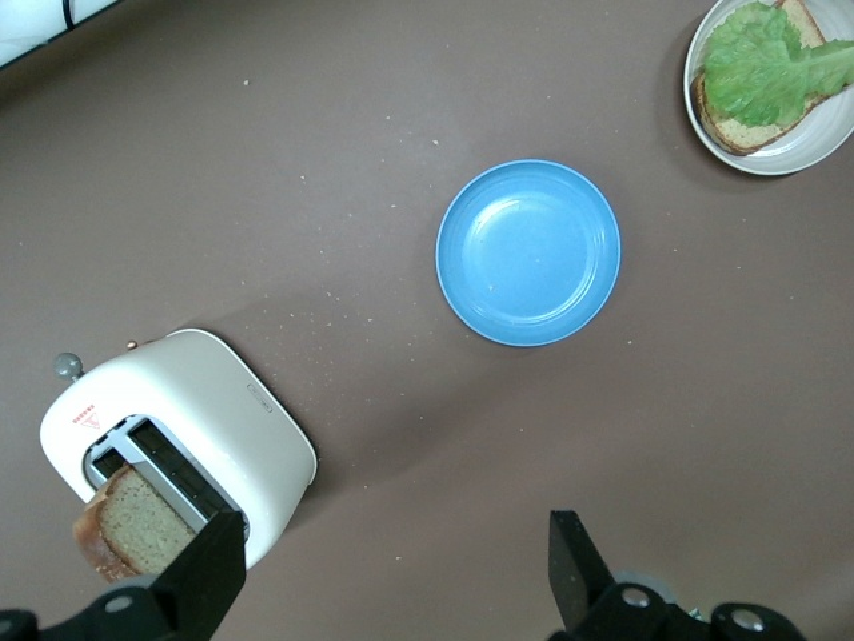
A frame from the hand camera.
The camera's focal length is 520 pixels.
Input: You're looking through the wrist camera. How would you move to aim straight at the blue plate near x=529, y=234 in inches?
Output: 4.6 inches right, 5.0 inches up.
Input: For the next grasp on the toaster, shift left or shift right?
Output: Left.
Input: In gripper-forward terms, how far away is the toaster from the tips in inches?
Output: Around 10.7 inches.
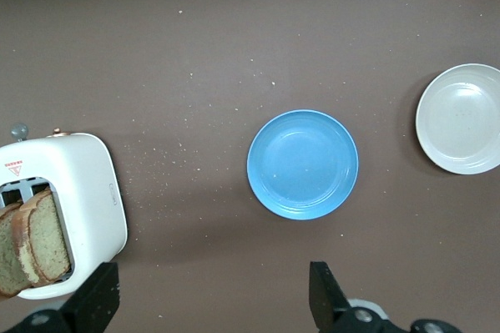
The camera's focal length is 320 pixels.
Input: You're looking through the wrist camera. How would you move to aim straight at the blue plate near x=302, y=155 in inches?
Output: 5.1 inches right, 0.3 inches up.
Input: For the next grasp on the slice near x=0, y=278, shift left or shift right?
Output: Left.
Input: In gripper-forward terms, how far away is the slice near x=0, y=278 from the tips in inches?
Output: Around 8.1 inches.
